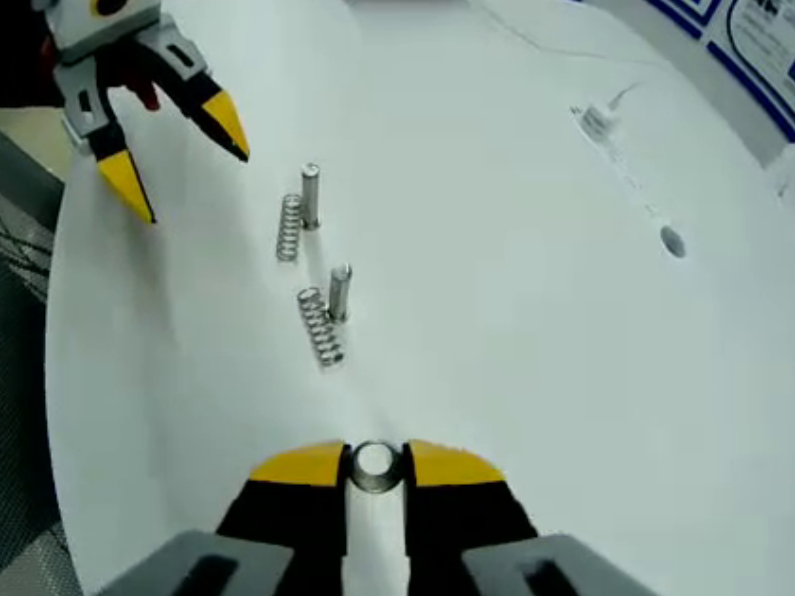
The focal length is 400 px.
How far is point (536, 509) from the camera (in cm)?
20.5
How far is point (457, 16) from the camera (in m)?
0.561
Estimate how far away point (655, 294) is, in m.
0.313
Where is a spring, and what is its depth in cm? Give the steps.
Pixel: (322, 335)
Opposite edges: (305, 288), (333, 364)
Size in pixels = sqrt((333 - 305)^2 + (364 - 288)^2) = 81 px
Physical size: about 5.3 cm
Distance from the camera = focal length * physical size / size in pixels = 400 * 5.3 / 81 = 26.2 cm
